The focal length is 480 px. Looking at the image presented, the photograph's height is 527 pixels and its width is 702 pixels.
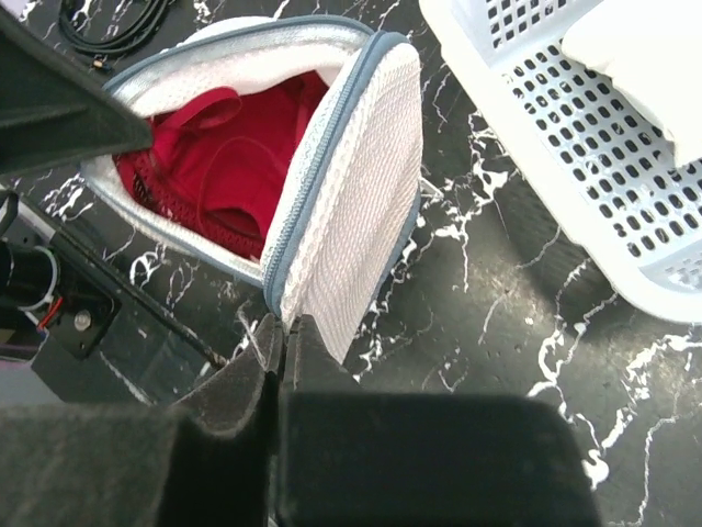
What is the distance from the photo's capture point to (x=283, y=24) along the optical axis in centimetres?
21.8

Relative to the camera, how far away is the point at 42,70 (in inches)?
7.53

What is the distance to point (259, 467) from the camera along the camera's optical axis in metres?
0.070

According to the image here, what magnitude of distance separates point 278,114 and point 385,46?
0.123 m

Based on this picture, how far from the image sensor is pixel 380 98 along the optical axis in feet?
0.474

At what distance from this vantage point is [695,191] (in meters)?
0.329

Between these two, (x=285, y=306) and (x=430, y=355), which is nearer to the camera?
(x=285, y=306)

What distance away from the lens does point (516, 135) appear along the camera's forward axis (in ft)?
0.872

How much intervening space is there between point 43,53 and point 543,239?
32.1 centimetres

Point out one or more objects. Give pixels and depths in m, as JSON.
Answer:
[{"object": "bra", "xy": [221, 154], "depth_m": 0.260}]

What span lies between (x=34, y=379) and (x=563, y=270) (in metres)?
0.493

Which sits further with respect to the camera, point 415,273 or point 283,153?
point 415,273

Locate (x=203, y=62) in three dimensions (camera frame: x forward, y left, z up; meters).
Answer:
(0.225, 0.072, 0.098)

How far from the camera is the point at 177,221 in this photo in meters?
0.254

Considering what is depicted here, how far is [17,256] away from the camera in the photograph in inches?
16.28

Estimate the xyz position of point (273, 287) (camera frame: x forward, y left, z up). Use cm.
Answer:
(12.9, 2.1, -0.6)

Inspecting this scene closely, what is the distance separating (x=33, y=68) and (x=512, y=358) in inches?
12.86

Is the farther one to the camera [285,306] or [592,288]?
[592,288]
